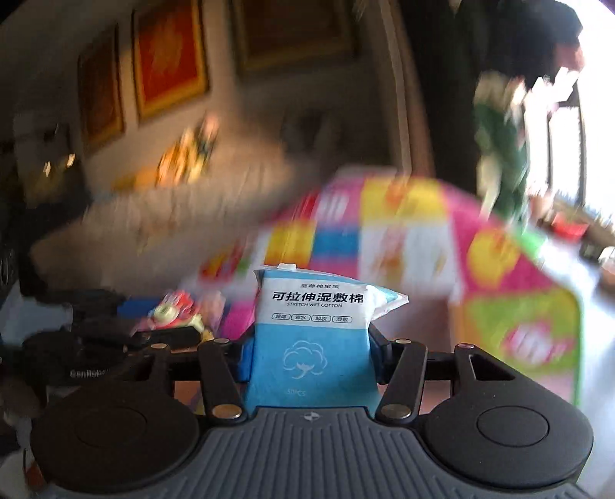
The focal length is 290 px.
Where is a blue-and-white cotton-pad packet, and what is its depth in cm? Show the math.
Position in the image: (311, 338)
Endpoints: (253, 336), (369, 342)
Apparent size = sqrt((369 - 253)^2 + (342 - 336)^2) = 116 px
True size: about 4.5 cm
Depth = focal length * true size / apparent size = 290 * 4.5 / 116 = 11.2 cm
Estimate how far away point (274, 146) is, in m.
1.373
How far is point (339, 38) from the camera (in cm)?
116.5
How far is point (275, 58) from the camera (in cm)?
129.2
